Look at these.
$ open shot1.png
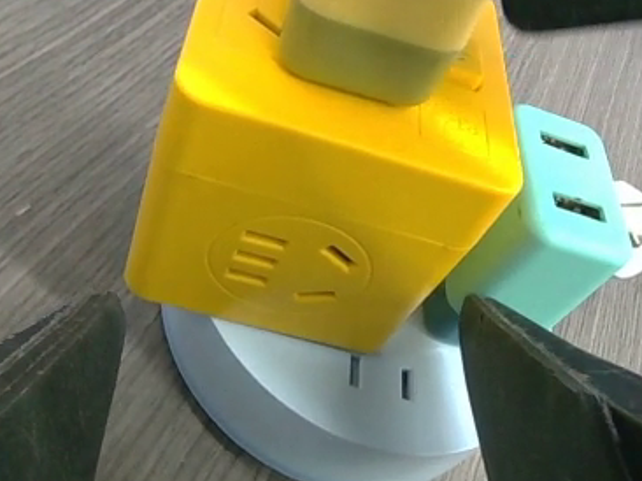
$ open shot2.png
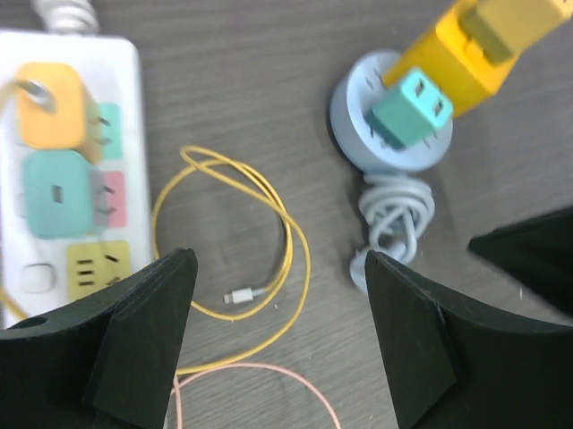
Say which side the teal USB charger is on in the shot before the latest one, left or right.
right

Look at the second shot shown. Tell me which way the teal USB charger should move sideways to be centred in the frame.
left

